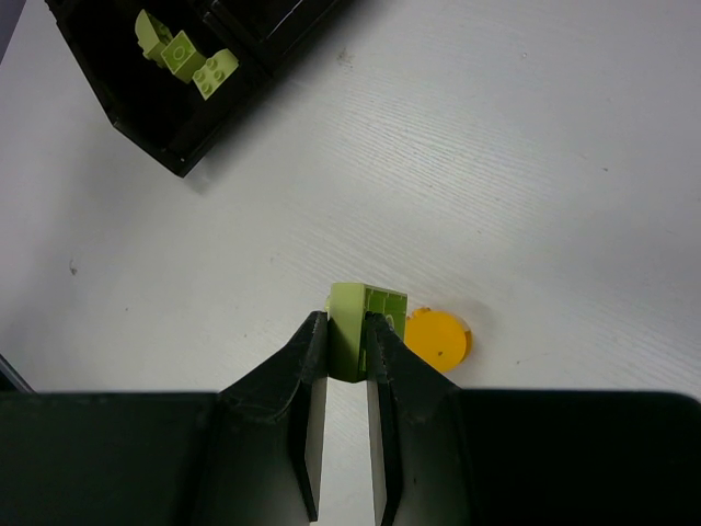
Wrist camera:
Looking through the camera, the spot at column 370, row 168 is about 13.2 inches away.
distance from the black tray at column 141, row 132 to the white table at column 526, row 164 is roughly 11.9 inches
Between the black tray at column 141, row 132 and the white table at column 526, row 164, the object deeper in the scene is the black tray.
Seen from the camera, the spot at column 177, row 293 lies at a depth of 15.7 inches.
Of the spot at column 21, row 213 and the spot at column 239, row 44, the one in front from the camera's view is the spot at column 239, row 44.
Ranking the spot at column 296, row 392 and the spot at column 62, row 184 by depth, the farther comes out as the spot at column 62, row 184.
